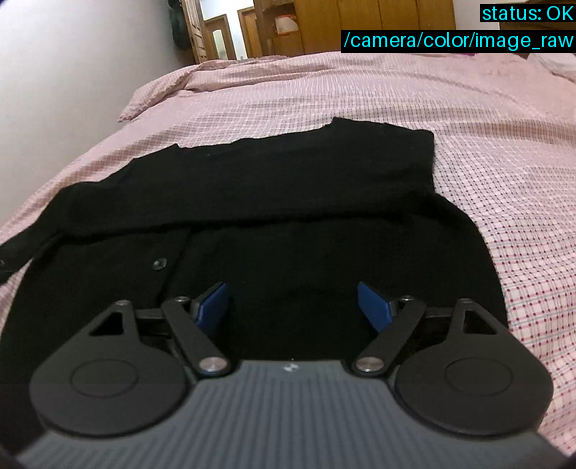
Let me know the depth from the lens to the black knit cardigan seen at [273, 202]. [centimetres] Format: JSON {"result_cm": 21}
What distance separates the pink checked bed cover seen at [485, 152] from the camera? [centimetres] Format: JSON {"result_cm": 25}
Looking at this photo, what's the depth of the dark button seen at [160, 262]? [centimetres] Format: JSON {"result_cm": 18}
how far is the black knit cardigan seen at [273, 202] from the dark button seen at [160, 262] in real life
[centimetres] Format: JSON {"result_cm": 10}
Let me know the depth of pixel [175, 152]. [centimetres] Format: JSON {"result_cm": 38}
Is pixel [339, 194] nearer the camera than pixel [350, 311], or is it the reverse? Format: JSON {"result": "pixel [350, 311]"}
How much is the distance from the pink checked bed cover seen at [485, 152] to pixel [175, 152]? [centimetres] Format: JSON {"result_cm": 43}
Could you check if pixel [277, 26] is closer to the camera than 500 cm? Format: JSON {"result": true}
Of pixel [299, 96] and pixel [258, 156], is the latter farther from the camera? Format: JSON {"result": false}
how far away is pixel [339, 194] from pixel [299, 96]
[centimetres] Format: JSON {"result_cm": 35}
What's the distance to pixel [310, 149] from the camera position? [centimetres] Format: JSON {"result_cm": 29}
